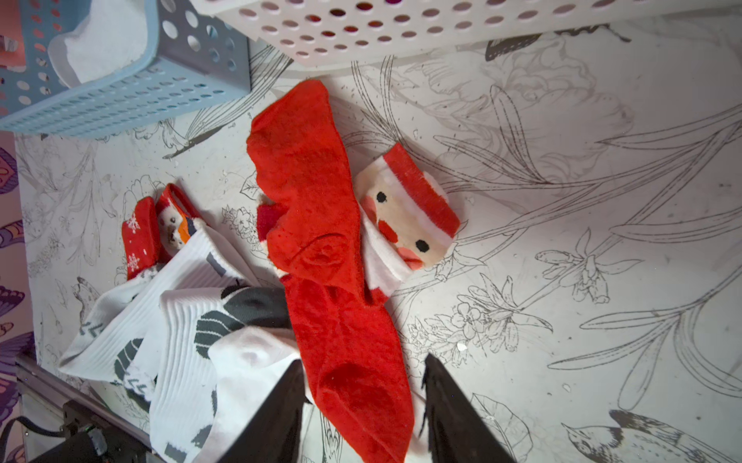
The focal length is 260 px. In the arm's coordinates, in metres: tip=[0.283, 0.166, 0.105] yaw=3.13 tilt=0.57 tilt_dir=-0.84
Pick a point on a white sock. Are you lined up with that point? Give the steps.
White sock: at (207, 312)
Where the gripper would land: (421, 295)
Gap right in the image: about -0.176 m
Gap up in the image: about -0.026 m
Image right, in the arm's axes = (cos(yaw), sin(yaw)) = (cos(3.13), sin(3.13)) = (-1.000, 0.012)
Image up, in the arm's axes = (-sin(yaw), cos(yaw)) = (-0.012, -1.000)
Move = gap right * image right + gap up * image up = -0.176 * (-1.000, 0.012) + (-0.026) * (-0.012, -1.000) = (0.176, 0.024) m
New position = tip + move = (0.283, 0.166) + (0.176, 0.024) = (0.459, 0.190) m
Length of the move = sqrt(0.176^2 + 0.024^2) = 0.178 m
Lined up (within 0.02 m)? 0.178 >= 0.02, so no
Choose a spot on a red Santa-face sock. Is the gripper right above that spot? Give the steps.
Red Santa-face sock: at (344, 326)
Where the gripper would land: (421, 295)
Gap right in the image: about -0.056 m
Gap up in the image: about -0.026 m
Image right, in the arm's axes = (cos(yaw), sin(yaw)) = (cos(3.13), sin(3.13)) = (-1.000, 0.012)
Image up, in the arm's axes = (-sin(yaw), cos(yaw)) = (-0.012, -1.000)
Move = gap right * image right + gap up * image up = -0.056 * (-1.000, 0.012) + (-0.026) * (-0.012, -1.000) = (0.056, 0.025) m
New position = tip + move = (0.283, 0.166) + (0.056, 0.025) = (0.339, 0.191) m
Length of the move = sqrt(0.056^2 + 0.025^2) = 0.061 m
Lined up (within 0.02 m)? 0.061 >= 0.02, so no
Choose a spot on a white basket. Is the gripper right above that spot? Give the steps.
White basket: at (320, 31)
Where the gripper would land: (421, 295)
Gap right in the image: about -0.050 m
Gap up in the image: about 0.152 m
Image right, in the arm's axes = (cos(yaw), sin(yaw)) = (cos(3.13), sin(3.13)) = (-1.000, 0.012)
Image up, in the arm's axes = (-sin(yaw), cos(yaw)) = (-0.012, -1.000)
Move = gap right * image right + gap up * image up = -0.050 * (-1.000, 0.012) + 0.152 * (-0.012, -1.000) = (0.048, -0.153) m
New position = tip + move = (0.283, 0.166) + (0.048, -0.153) = (0.331, 0.013) m
Length of the move = sqrt(0.048^2 + (-0.153)^2) = 0.160 m
Lined up (within 0.02 m)? 0.160 >= 0.02, so no
